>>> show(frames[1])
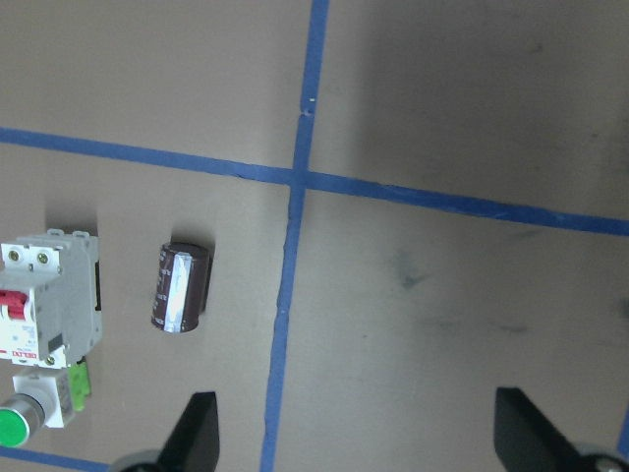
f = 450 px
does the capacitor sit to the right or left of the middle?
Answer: left
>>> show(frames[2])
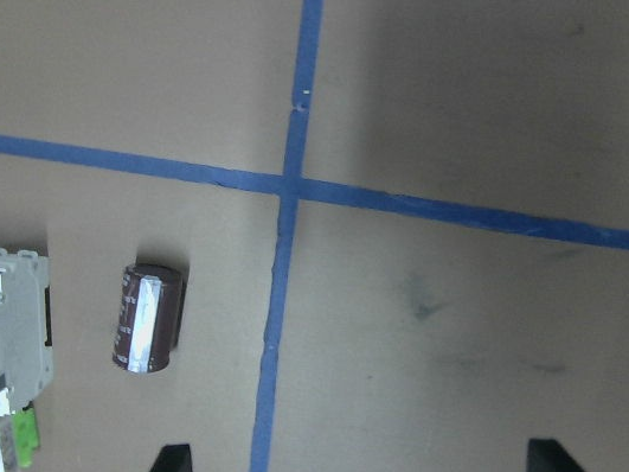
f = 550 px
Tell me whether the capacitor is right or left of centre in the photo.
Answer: left
